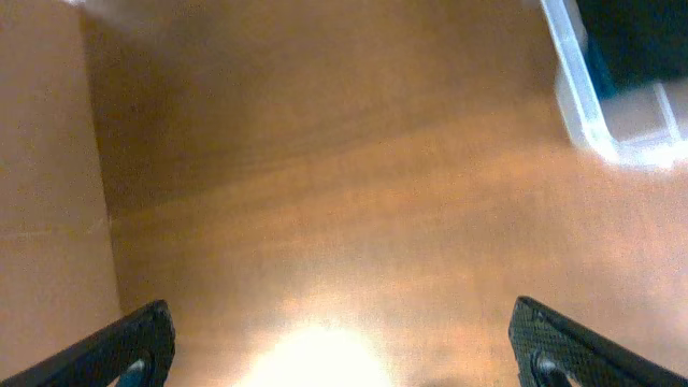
The depth of the container near (631,127) is 32cm.
To reach the container near (631,127), the hand has to go right.
